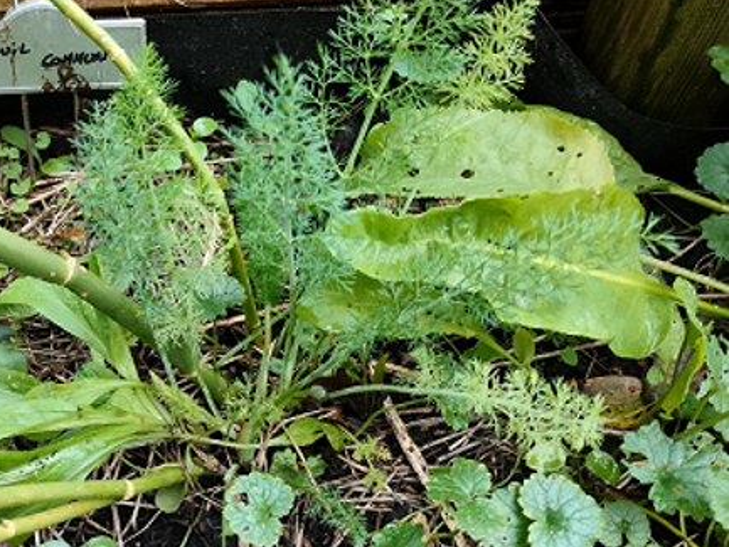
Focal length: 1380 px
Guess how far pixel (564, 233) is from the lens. About 57.0 cm from the camera.
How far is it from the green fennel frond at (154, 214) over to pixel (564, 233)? I get 17.0 cm.
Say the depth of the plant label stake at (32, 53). That's 67.6 cm.
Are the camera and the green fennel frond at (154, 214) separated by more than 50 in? nope
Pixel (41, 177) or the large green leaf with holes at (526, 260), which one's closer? Closer: the large green leaf with holes at (526, 260)
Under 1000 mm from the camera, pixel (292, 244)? yep
